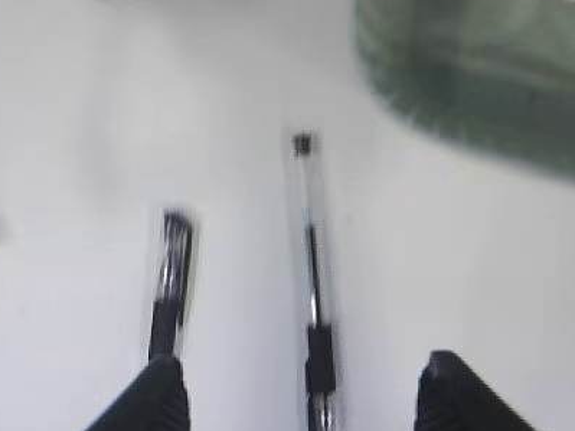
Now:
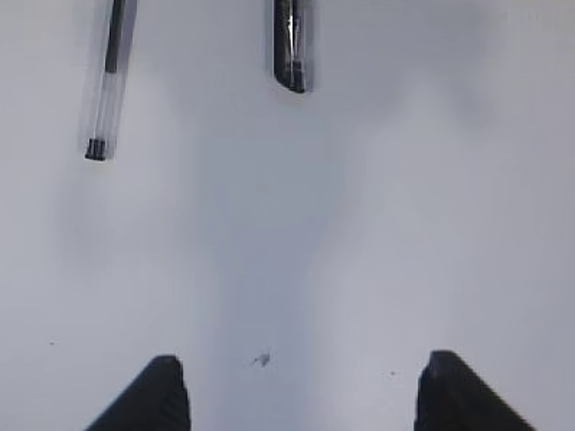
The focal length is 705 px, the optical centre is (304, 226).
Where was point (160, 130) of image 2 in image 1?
out of view
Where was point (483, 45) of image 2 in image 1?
hidden
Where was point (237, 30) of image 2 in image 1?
[272, 417]
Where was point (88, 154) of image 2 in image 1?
out of view
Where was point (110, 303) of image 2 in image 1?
out of view
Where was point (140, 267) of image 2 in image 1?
out of view
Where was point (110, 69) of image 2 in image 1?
out of view
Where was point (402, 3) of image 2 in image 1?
hidden
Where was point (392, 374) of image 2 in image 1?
out of view
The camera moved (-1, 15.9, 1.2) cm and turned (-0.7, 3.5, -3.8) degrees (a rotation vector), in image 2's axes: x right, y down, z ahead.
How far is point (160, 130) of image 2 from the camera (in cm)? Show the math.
In image 1: out of view, so can't triangulate
Depth by eye ≈ 30.0 cm
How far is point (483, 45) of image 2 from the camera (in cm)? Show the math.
In image 1: hidden, so can't triangulate
Depth by eye ≈ 29.0 cm
